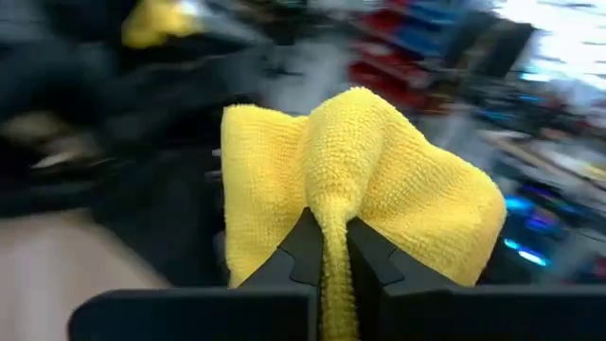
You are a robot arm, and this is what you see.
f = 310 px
**Question:** So how far away from us is the spot at pixel <105, 283> in this picture? Give it in cm. Leave out the unit.
**Answer:** 32.0

**Question:** What's nearer the camera in this picture, the spot at pixel <408, 227> or the spot at pixel <25, 253>?
**Answer:** spot at pixel <408, 227>

**Question:** Relative to the camera, is the spot at pixel <158, 152> farther off than the spot at pixel <426, 156>?
**Answer:** Yes

